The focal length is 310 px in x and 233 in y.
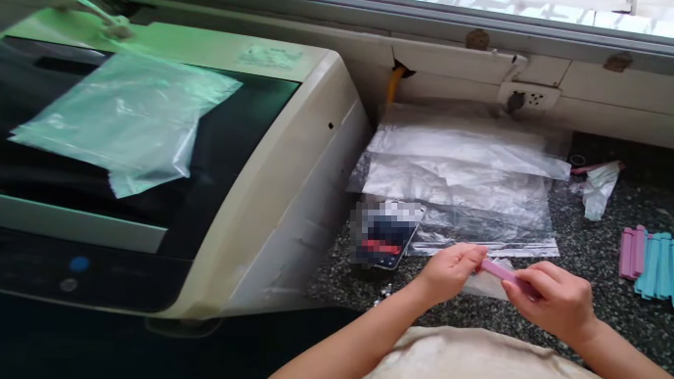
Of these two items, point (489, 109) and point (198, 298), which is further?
point (489, 109)

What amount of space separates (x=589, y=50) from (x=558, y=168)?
10.20 inches

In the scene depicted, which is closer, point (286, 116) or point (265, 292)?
point (286, 116)

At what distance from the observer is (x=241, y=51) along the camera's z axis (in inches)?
23.30

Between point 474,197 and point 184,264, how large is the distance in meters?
0.446

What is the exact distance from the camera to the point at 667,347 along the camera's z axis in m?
0.324

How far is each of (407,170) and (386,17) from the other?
14.13 inches

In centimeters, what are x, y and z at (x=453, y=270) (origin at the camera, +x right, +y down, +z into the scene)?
(11.8, 11.4, 30.2)

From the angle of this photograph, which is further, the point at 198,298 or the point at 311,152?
the point at 311,152

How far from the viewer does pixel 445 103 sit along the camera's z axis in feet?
2.194

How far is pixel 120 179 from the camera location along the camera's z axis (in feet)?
1.655

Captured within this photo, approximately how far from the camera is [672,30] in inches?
25.02

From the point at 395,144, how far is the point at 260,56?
0.910 feet

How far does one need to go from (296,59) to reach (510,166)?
0.429 metres

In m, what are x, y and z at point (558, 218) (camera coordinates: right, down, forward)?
(0.406, 0.069, 0.485)

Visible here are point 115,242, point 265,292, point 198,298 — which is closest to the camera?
point 198,298

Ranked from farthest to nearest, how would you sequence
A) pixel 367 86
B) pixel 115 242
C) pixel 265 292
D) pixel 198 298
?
pixel 367 86
pixel 265 292
pixel 115 242
pixel 198 298

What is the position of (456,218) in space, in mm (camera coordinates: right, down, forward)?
(214, 69, 536)

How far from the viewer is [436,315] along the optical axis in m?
0.464

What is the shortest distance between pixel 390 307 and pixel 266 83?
18.07 inches

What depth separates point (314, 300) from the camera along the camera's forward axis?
54.8 centimetres

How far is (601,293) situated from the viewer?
0.396 metres

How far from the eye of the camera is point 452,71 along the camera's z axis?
1.920ft
